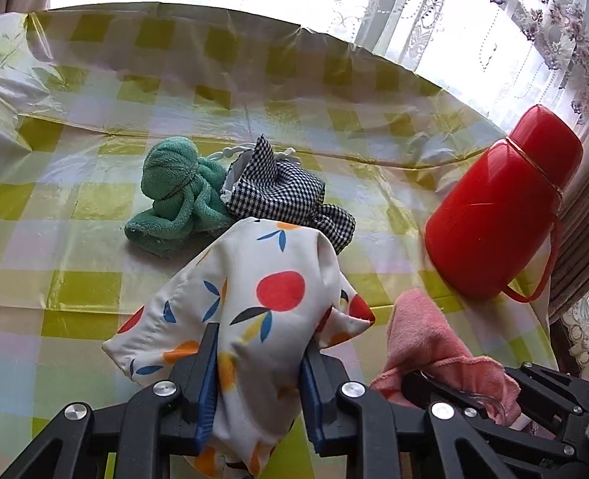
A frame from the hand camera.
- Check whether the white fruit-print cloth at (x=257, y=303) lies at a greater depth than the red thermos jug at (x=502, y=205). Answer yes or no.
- no
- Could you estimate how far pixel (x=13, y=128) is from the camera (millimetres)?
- 213 millimetres
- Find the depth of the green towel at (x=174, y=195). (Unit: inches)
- 8 inches
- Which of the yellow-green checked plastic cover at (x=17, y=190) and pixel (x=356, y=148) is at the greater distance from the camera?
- pixel (x=356, y=148)
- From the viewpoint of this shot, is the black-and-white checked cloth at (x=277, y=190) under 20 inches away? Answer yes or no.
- yes
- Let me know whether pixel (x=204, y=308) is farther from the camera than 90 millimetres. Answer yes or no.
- yes
